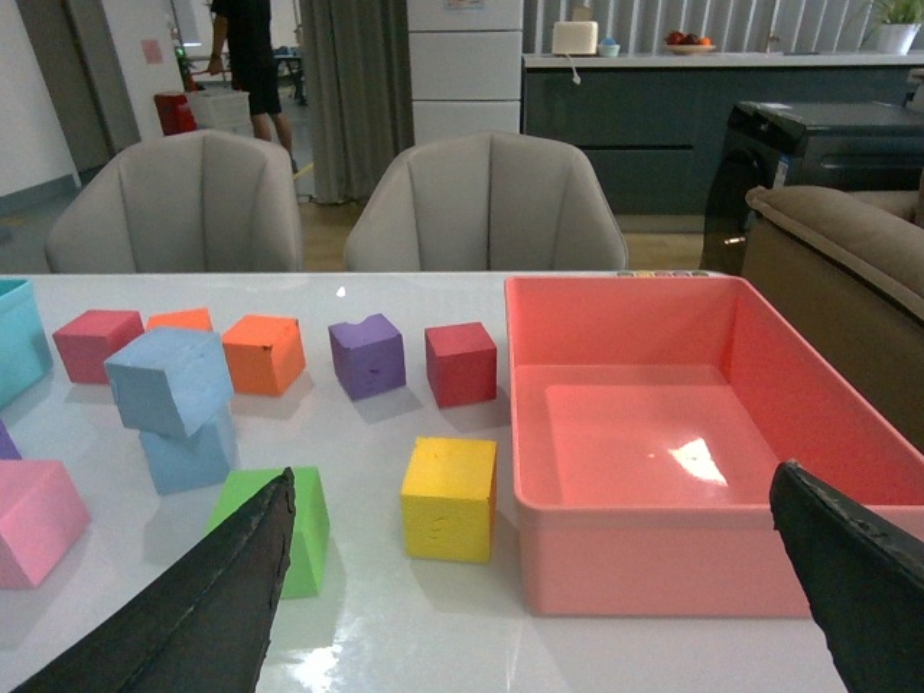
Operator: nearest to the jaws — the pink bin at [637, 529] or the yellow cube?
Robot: pink bin
